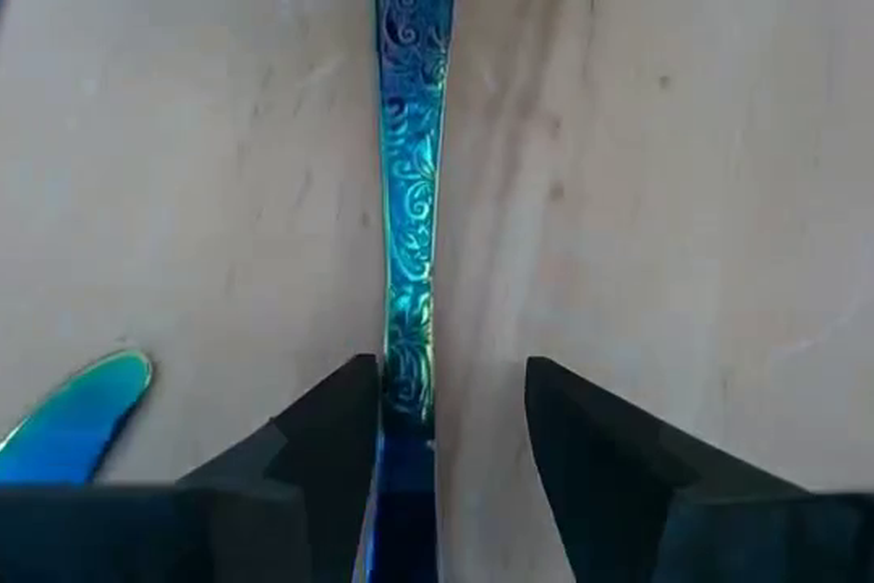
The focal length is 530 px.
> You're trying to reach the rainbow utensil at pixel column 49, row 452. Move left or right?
Left
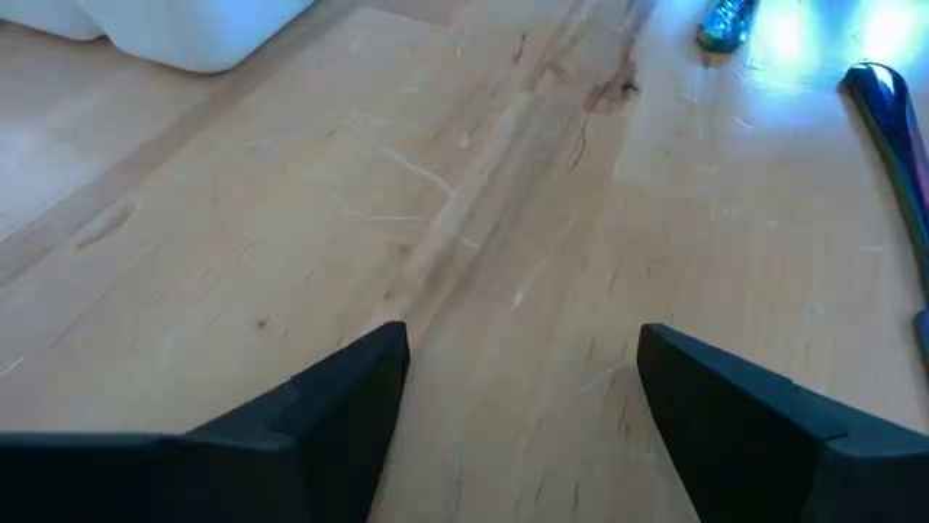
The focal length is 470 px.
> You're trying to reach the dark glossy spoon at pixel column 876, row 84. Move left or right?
Right
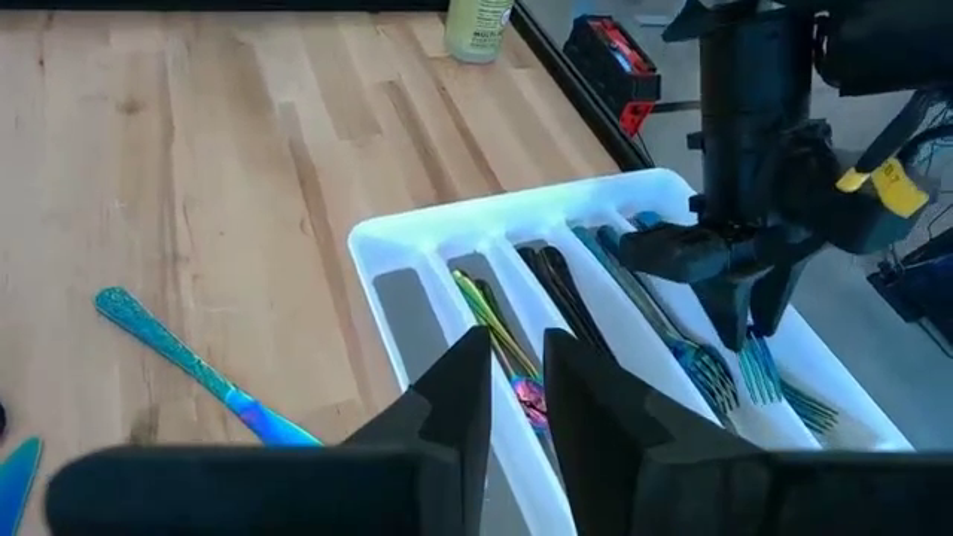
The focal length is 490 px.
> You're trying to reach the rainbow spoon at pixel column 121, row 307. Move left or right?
Left
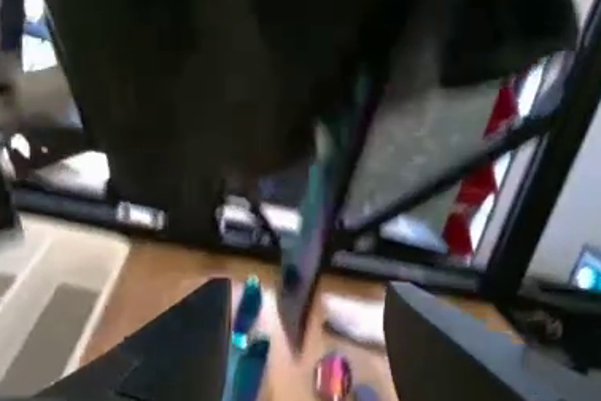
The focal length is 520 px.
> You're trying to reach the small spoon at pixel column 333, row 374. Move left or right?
Right
